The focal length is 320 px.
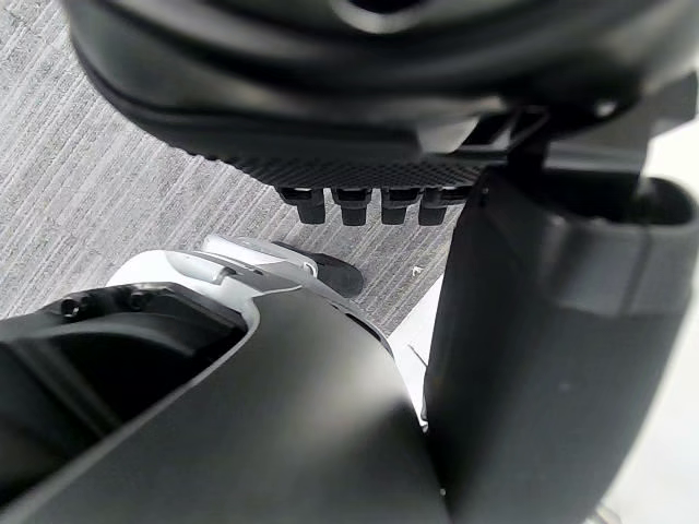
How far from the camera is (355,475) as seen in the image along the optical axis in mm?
64

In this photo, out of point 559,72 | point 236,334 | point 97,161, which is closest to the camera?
point 559,72

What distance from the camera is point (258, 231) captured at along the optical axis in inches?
23.44

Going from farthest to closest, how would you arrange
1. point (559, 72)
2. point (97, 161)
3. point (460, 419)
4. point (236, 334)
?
point (97, 161), point (236, 334), point (460, 419), point (559, 72)

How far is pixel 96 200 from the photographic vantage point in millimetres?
567

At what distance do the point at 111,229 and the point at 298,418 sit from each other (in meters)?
0.679

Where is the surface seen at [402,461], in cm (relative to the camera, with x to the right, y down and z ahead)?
(0.8, 4.0, 7.1)

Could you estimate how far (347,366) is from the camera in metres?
0.087

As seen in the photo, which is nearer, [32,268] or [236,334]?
[236,334]

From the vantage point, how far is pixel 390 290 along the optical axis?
63.4cm

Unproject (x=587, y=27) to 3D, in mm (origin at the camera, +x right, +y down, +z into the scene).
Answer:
(25, -29, 37)

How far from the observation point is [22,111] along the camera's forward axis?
1.765ft

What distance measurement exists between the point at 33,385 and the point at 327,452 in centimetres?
5.8

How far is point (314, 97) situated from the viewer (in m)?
0.046

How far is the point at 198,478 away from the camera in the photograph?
0.056 meters

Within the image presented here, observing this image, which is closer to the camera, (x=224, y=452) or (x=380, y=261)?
(x=224, y=452)

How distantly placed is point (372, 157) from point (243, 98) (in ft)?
0.077

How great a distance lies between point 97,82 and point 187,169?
61.0cm

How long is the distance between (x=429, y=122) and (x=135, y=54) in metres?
0.041

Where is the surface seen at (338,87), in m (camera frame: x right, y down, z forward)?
(-0.004, -0.026, 0.044)

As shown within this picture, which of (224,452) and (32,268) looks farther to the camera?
(32,268)

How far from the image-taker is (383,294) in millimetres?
633

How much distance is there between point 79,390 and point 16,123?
0.775 metres
